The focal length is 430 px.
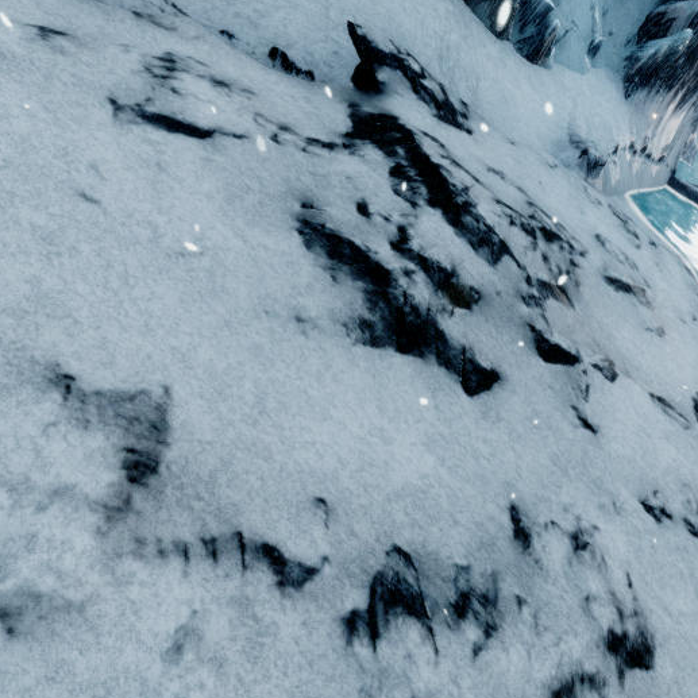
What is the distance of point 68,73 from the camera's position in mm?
4514

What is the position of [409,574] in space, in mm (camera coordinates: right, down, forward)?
(440, 1613, 3021)

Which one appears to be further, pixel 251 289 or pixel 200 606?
pixel 251 289

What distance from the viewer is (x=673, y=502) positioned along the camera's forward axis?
15.5 feet

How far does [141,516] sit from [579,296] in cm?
651

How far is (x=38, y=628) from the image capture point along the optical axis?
2090mm

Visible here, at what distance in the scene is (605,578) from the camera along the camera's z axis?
3723 millimetres

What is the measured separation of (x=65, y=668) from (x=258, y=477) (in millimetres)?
1337

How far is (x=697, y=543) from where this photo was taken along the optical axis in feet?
14.9

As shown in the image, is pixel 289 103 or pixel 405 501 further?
pixel 289 103

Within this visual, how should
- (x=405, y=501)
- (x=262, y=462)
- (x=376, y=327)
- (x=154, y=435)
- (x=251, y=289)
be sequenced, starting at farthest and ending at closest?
(x=376, y=327) → (x=251, y=289) → (x=405, y=501) → (x=262, y=462) → (x=154, y=435)

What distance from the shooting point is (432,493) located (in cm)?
359

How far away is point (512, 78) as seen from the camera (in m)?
10.2

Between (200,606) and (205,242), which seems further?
(205,242)

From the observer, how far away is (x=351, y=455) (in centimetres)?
350

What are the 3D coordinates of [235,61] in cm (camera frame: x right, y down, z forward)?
(-154, -395, 617)

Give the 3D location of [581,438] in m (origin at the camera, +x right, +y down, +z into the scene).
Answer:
(2.65, 1.02, 4.73)

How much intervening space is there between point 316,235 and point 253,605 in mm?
3463

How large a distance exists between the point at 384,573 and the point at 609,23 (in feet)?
54.7

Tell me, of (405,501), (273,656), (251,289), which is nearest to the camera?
(273,656)

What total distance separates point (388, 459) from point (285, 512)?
1034 millimetres

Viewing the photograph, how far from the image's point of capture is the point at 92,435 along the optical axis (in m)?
2.71

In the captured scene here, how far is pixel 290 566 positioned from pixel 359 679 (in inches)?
29.1
